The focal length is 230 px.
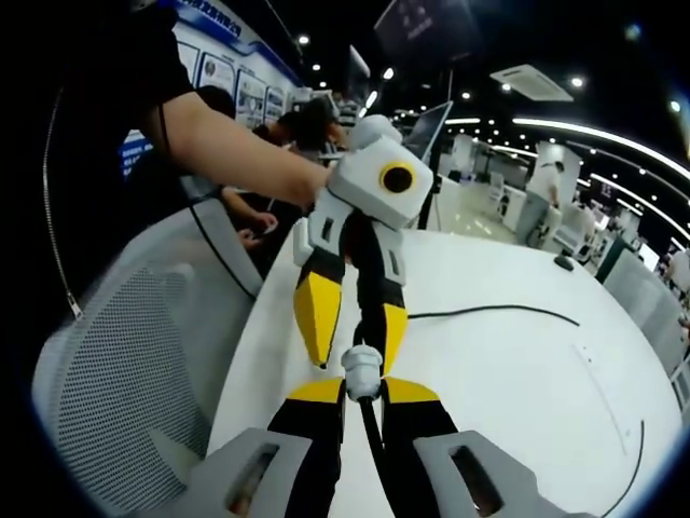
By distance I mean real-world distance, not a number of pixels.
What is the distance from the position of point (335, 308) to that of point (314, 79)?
201.08 inches

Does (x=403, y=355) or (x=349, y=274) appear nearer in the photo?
(x=403, y=355)

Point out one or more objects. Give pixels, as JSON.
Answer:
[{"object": "white cable gland", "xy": [363, 370]}]

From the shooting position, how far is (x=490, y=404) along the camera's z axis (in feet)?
0.67

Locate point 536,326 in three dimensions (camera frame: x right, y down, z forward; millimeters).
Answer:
(349, 111, 325)

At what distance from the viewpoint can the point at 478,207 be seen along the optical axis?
428.2 centimetres

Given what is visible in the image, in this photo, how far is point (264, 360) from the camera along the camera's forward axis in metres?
0.24

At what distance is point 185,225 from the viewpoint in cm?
24.4

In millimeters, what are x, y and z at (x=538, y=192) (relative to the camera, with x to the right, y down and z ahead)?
(2756, -1138, 2455)

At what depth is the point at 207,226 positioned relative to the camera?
0.897 ft

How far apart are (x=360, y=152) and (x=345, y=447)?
254 millimetres

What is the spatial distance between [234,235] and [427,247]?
0.44 meters

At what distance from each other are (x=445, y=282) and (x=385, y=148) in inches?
13.29

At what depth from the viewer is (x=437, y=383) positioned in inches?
9.20

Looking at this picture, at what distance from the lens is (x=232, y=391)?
19.4cm

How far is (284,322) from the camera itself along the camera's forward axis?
29.6 centimetres

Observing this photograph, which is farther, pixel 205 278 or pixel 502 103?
pixel 502 103

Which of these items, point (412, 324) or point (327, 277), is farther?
point (412, 324)
